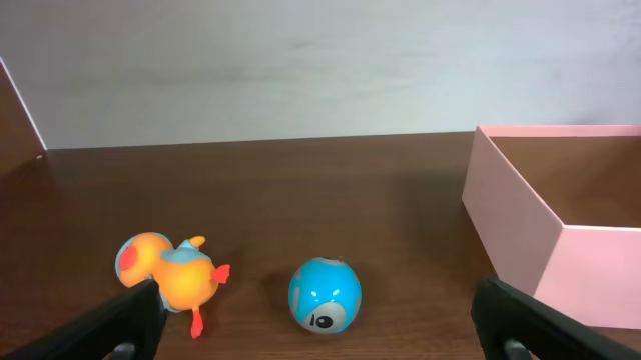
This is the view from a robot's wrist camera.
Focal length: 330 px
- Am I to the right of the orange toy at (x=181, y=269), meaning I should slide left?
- Yes.
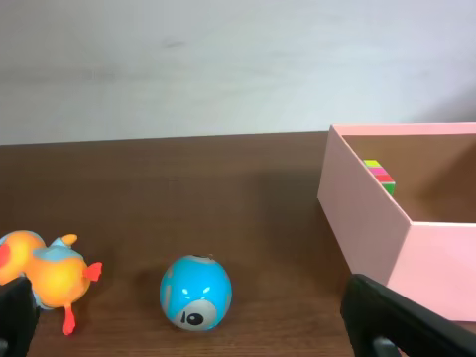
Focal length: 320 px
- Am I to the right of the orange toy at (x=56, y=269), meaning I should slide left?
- Yes.
